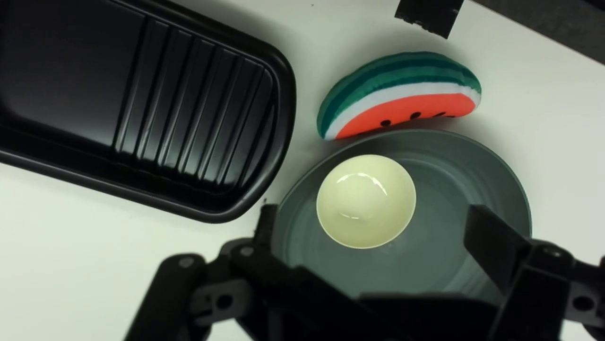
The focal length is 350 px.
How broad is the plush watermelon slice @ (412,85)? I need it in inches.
2.0 inches
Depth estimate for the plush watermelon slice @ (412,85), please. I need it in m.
0.248 meters
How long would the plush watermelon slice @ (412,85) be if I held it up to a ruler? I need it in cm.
11.7 centimeters
